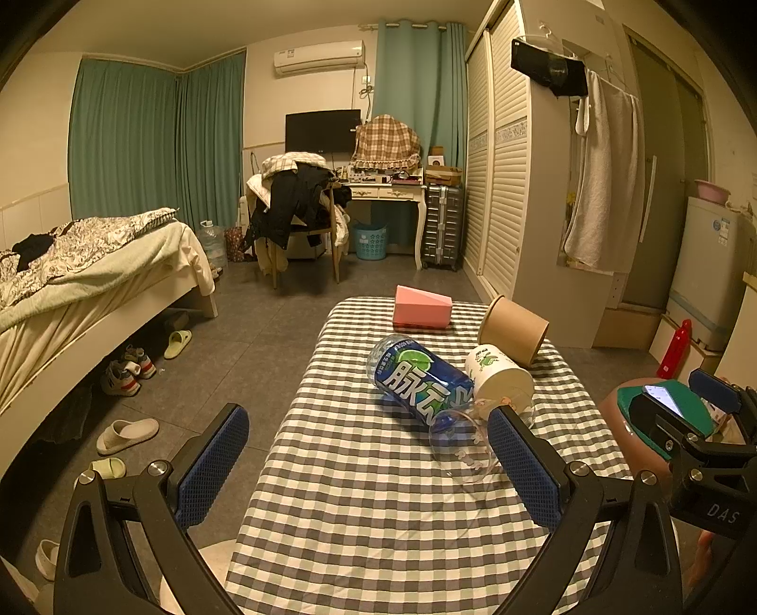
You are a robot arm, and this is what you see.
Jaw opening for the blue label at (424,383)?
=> approx. 6.0 cm
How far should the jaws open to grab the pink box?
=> approx. 5.7 cm
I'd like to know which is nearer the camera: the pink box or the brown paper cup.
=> the brown paper cup
